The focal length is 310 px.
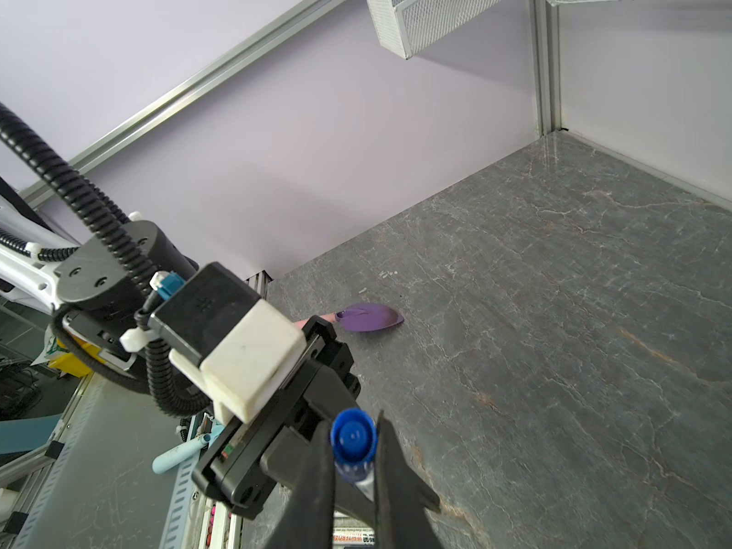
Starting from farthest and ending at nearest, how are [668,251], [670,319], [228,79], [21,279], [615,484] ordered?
[228,79] > [668,251] > [670,319] > [615,484] > [21,279]

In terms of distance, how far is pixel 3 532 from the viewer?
53.7 cm

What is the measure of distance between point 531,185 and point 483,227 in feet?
0.387

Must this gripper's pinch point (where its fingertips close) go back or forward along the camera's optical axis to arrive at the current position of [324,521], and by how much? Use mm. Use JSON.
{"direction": "back", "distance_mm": 35}

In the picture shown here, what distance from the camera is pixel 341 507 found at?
0.141 m

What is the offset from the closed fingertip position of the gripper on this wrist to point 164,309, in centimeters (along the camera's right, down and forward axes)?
(-6.4, -3.6, 0.8)

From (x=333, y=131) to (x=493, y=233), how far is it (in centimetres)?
34.7

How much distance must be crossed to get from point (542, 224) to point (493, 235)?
71 millimetres

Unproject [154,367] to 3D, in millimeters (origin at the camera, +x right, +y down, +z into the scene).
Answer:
(-95, 39, 135)

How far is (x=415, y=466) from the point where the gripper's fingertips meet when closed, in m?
0.314

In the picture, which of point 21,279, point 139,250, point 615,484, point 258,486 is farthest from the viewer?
point 615,484

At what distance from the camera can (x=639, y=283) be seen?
1.275 feet

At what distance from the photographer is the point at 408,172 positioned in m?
0.668

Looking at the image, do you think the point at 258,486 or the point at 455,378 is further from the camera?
the point at 455,378

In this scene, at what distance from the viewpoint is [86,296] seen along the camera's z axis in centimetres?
14.6

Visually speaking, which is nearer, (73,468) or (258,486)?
(258,486)

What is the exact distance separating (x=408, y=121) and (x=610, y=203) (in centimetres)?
36.2

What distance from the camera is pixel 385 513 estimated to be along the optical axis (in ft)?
0.207

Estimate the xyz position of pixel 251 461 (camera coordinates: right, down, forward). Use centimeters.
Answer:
(-5.6, 8.5, 15.0)

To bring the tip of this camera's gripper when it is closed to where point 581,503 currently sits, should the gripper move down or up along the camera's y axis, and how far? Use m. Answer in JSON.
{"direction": "down", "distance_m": 0.143}

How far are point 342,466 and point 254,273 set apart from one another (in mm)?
730

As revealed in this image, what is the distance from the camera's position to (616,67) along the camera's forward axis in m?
0.490

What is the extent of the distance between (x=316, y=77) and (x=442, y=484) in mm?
600

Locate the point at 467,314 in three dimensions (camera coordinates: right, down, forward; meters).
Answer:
(0.145, 0.054, 0.456)

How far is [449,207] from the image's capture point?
2.056ft

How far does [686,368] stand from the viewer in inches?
12.63

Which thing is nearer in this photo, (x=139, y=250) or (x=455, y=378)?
(x=139, y=250)
